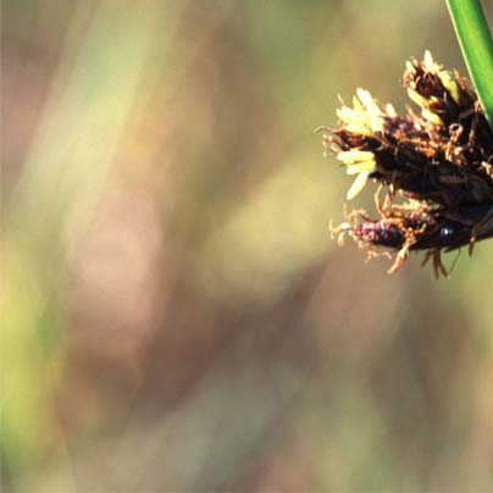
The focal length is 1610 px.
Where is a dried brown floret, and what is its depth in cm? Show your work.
Position in the image: (425, 169)
Edges: (408, 61), (444, 273)
Span in pixels = sqrt((444 - 408)^2 + (273 - 61)^2) = 215 px
Actual span: about 1.4 cm
Depth = focal length * actual span / span in pixels = 1610 * 1.4 / 215 = 10.5 cm
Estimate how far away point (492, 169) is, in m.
0.101
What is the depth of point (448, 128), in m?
0.104
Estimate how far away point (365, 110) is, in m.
0.108
